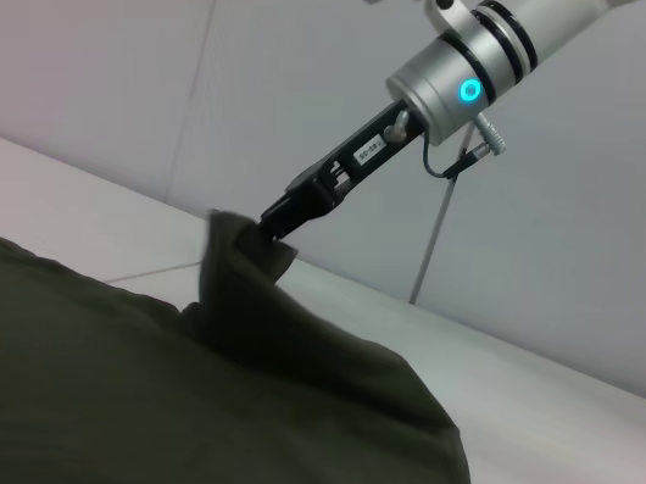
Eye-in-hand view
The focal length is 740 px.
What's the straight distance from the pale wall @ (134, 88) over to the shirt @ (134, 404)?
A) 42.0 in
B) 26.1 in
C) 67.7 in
B
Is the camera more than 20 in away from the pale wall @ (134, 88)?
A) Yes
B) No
A
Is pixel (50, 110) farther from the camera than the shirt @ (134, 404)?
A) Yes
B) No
A
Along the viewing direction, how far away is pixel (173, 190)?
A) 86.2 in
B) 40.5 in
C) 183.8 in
B
